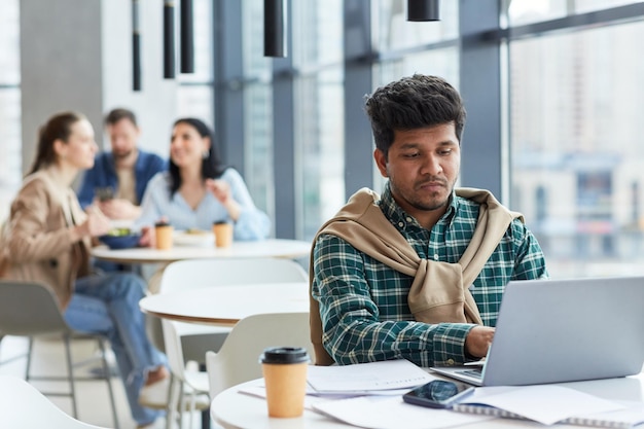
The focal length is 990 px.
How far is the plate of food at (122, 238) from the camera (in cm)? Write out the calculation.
Opposite edges: (99, 239), (140, 236)
Real span ~ 19.8 cm
Span in pixels = sqrt((140 - 99)**2 + (239 - 236)**2) = 41 px
Distance = focal length * real span / span in pixels = 990 * 19.8 / 41 = 478.1 cm
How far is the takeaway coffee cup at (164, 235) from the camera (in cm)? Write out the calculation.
Opposite edges: (163, 221), (163, 249)
Real span ~ 13.5 cm
Span in pixels = 249 - 221 = 28 px
Distance = focal length * real span / span in pixels = 990 * 13.5 / 28 = 477.3 cm
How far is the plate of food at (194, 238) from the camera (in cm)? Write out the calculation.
Opposite edges: (173, 237), (214, 238)
Real span ~ 20.0 cm
Span in pixels = sqrt((214 - 173)**2 + (238 - 237)**2) = 41 px
Distance = focal length * real span / span in pixels = 990 * 20.0 / 41 = 482.9 cm
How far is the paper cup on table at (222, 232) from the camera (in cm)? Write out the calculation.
Opposite edges: (222, 221), (222, 247)
Real span ~ 12.7 cm
Span in pixels = 247 - 221 = 26 px
Distance = focal length * real span / span in pixels = 990 * 12.7 / 26 = 483.6 cm
